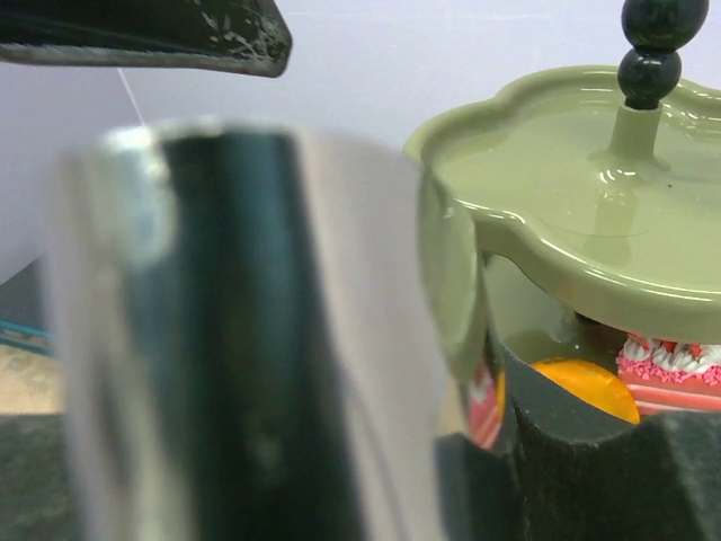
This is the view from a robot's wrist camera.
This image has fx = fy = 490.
1. Tell me how far into the scene the spot at pixel <41, 76> sits, measured from the camera.
Approx. 0.615 m.
2. Which object, the spot at pixel <580, 383> or the spot at pixel <330, 34>, has more distance to the camera?
The spot at pixel <330, 34>.
3. So how far away from us is the spot at pixel <560, 277> in this picture?
Approx. 0.155 m.
4. How far away from the viewer does the spot at pixel <199, 58> sit?
Approx. 0.130 m.
5. distance from camera to the spot at pixel <336, 124>?
Approx. 0.604 m.
6. How far does the spot at pixel <41, 76> sit from the spot at pixel <336, 124>?
Approx. 0.346 m.
